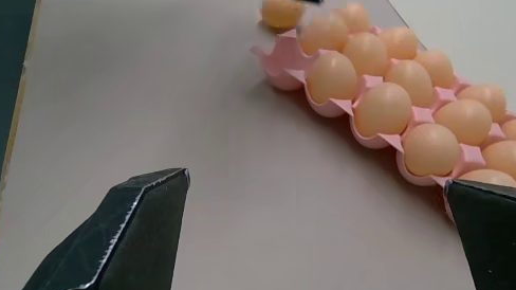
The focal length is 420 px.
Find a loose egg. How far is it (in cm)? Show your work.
Location: (281, 10)
Edge pixels: (262, 5), (299, 19)
Apparent span = √((299 − 262)² + (19 − 5)²) = 40 px
True span ≈ 3.7 cm
Distance = focal length × true span ÷ apparent span = 420 × 3.7 ÷ 40 = 38.9 cm
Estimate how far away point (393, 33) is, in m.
0.360
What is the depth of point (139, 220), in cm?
6.9
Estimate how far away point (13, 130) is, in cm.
26.2
